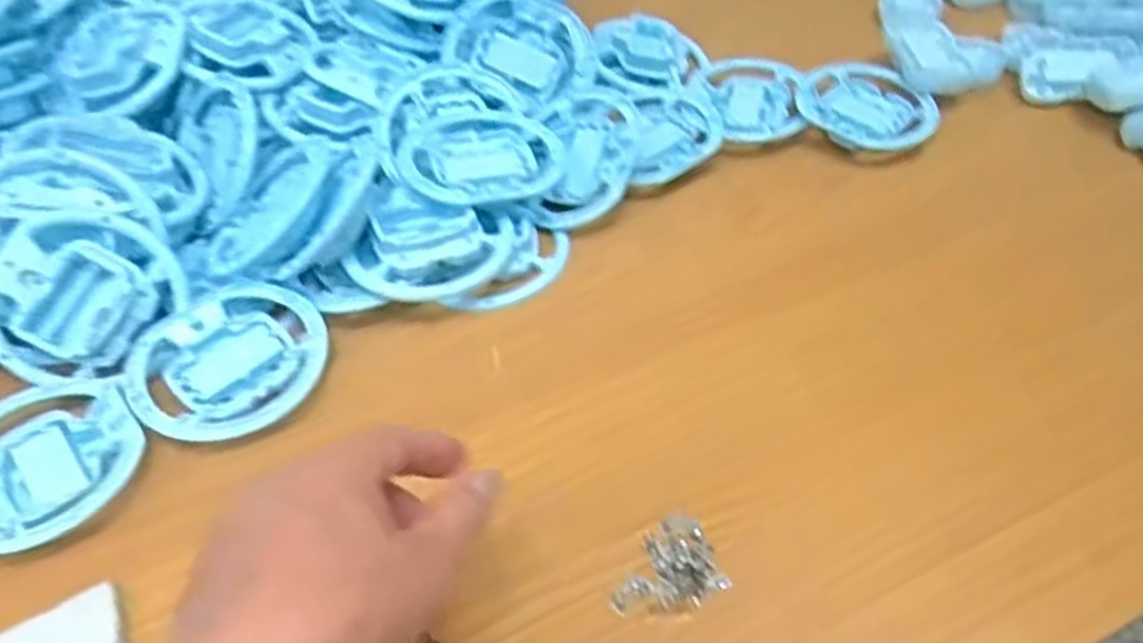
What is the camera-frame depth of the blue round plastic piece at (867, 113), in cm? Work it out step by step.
Opposite edges: (795, 101), (940, 115)
True size across the line of sight ≈ 11.2 cm
Apparent size = √((940 - 795)² + (115 - 101)²) = 146 px
Focal length ≈ 820 px
Depth = focal length × true size / apparent size = 820 × 11.2 / 146 = 62.9 cm
